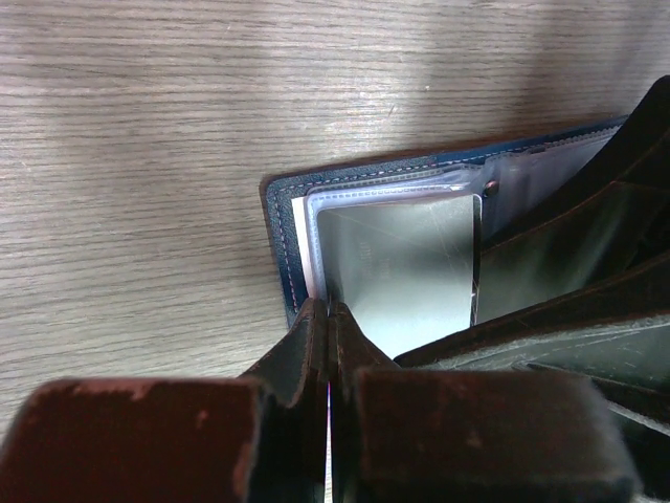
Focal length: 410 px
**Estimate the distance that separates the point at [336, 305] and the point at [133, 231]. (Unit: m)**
I'd say 0.065 meters.

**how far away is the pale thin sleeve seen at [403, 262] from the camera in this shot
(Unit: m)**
0.148 meters or so.

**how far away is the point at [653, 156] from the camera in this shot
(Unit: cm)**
It's roughly 11.8 centimeters from the lens.

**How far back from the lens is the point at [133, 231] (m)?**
Maybe 0.123 meters.

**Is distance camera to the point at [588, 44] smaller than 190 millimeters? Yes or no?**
yes

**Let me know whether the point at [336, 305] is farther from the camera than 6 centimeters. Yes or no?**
yes

